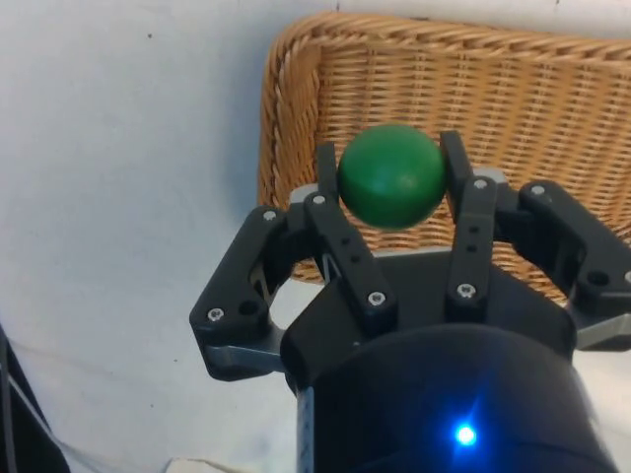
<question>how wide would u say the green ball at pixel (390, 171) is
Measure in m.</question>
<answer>Close to 0.036 meters.</answer>
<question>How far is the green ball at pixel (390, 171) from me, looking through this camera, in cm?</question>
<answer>About 19.4 centimeters from the camera.</answer>
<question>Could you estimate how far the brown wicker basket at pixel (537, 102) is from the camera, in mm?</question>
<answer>The camera is 378 millimeters from the brown wicker basket at pixel (537, 102).</answer>
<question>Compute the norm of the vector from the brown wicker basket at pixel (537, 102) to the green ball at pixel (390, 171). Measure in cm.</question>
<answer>Estimated: 22.6 centimeters.</answer>
